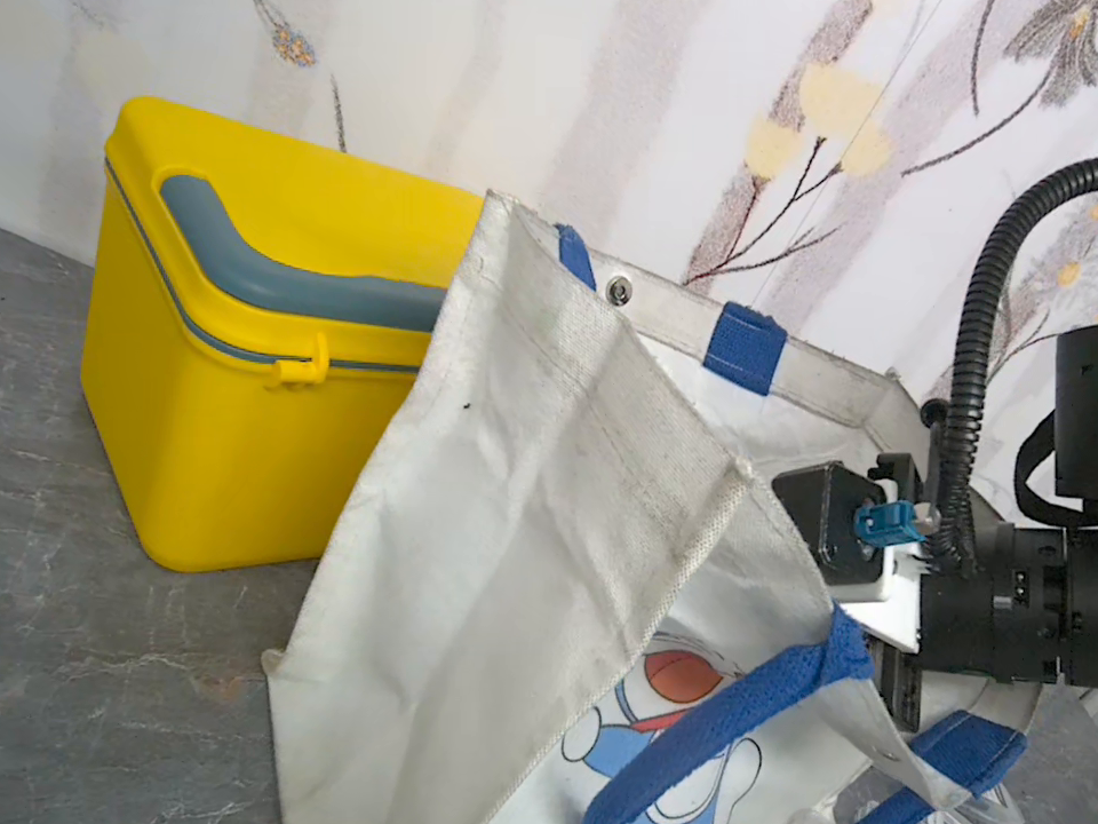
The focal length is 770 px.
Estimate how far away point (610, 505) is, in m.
0.197
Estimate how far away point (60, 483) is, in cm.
35.4
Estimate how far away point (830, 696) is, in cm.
24.3
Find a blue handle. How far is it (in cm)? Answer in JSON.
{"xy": [973, 750], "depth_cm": 30.7}
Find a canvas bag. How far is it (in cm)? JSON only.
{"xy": [562, 545], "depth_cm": 20.8}
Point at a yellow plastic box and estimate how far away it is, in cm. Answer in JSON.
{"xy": [279, 254], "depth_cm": 30.3}
